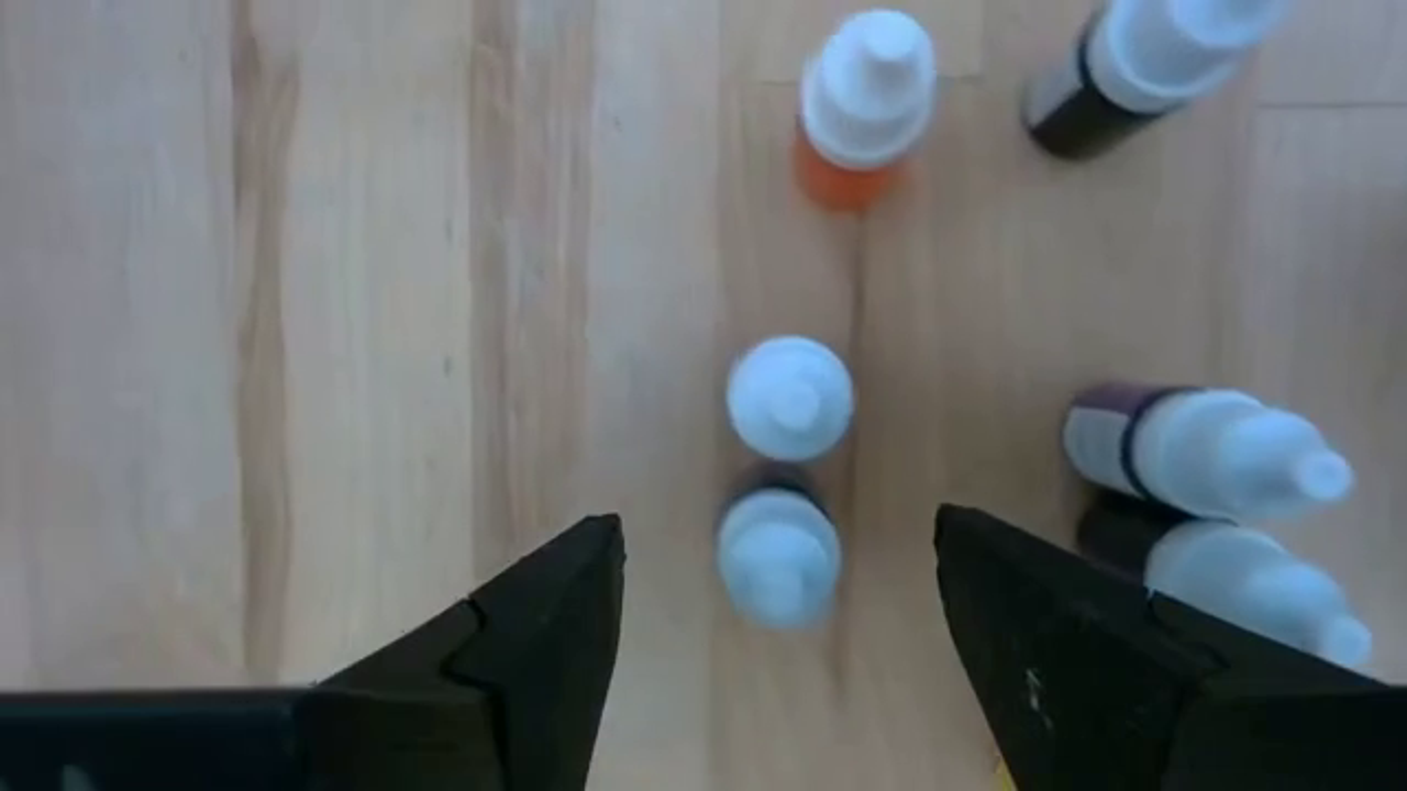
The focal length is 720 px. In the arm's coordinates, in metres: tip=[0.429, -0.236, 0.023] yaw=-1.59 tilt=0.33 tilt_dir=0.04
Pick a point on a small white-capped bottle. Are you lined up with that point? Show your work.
Small white-capped bottle: pixel (779, 541)
Where the gripper would land: (774, 527)
Offset right in the image ≈ 0.000 m
Offset up in the image ≈ 0.001 m
Image right, in the arm's axes = (cos(yaw), sin(yaw)) = (cos(-1.59), sin(-1.59)) = (-0.019, -1.000)
Image up, in the arm's axes = (-sin(yaw), cos(yaw)) = (1.000, -0.019)
Move = offset right × image right + offset up × image up = 0.000 × (-0.019, -1.000) + 0.001 × (1.000, -0.019) = (0.001, 0.000) m
Goal = tip + move = (0.429, -0.236) + (0.001, 0.000) = (0.430, -0.236) m
Length of the move = √(0.001² + 0.000²) = 0.001 m
Lined up (within 0.02 m)? 0.001 < 0.02, so yes
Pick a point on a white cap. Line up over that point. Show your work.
White cap: pixel (788, 381)
Where the gripper would land: (774, 527)
Offset right in the image ≈ 0.001 m
Offset up in the image ≈ 0.022 m
Image right, in the arm's axes = (cos(yaw), sin(yaw)) = (cos(-1.59), sin(-1.59)) = (-0.019, -1.000)
Image up, in the arm's axes = (-sin(yaw), cos(yaw)) = (1.000, -0.019)
Move = offset right × image right + offset up × image up = 0.001 × (-0.019, -1.000) + 0.022 × (1.000, -0.019) = (0.022, -0.001) m
Goal = tip + move = (0.429, -0.236) + (0.022, -0.001) = (0.451, -0.237) m
Length of the move = √(0.022² + (-0.001)²) = 0.022 m
Lined up before moving (within 0.02 m)? 0.022 ≥ 0.02, so no
